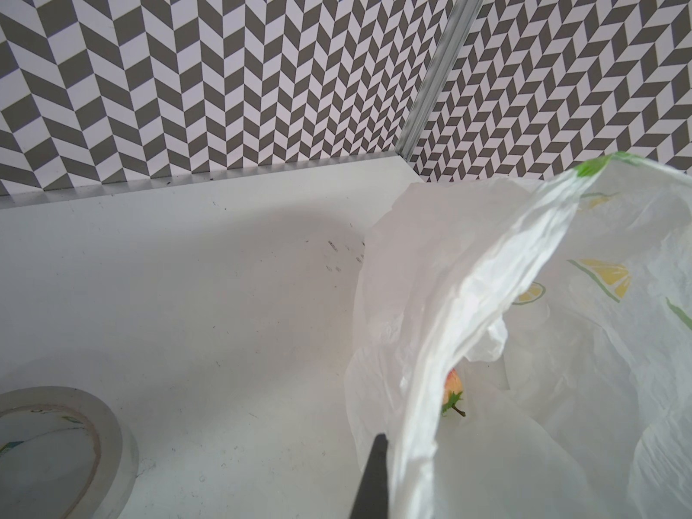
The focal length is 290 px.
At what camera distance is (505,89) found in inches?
20.41

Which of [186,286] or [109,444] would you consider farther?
[186,286]

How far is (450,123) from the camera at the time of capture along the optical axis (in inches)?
24.05

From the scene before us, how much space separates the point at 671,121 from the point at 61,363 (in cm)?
75.6

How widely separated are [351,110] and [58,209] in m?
0.42

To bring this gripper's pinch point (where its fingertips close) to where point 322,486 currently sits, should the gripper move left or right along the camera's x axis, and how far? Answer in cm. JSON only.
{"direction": "left", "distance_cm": 3.1}

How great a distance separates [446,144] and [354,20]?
11.88 inches

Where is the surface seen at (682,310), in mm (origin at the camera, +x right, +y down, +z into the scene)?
(201, 27, 148)

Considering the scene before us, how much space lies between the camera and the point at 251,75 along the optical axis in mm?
404

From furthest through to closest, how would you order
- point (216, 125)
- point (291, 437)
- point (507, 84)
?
point (507, 84) > point (216, 125) > point (291, 437)

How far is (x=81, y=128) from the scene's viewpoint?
344 mm

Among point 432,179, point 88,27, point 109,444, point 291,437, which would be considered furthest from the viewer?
point 432,179

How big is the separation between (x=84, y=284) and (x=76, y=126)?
0.507ft

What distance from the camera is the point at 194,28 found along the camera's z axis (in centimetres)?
34.1

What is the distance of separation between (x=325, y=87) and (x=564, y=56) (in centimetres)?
38.2

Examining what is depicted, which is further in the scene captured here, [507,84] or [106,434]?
[507,84]

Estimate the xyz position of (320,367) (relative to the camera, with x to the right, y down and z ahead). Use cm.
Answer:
(-2.6, 11.4, 32.0)

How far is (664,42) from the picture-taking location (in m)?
0.36

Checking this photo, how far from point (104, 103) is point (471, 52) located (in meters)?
0.57

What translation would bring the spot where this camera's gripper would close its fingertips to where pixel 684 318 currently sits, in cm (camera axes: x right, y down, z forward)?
(19.3, -2.6, 5.9)

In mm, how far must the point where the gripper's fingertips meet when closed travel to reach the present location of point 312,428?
219

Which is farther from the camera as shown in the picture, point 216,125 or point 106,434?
point 216,125

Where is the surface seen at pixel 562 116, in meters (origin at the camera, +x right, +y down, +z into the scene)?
(0.367, -0.227, 0.467)

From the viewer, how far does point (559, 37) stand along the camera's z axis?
1.458 feet

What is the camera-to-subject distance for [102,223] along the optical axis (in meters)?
0.35

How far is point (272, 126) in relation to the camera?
46.7cm

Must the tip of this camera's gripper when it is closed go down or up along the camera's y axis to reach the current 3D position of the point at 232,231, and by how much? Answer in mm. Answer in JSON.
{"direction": "up", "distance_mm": 89}
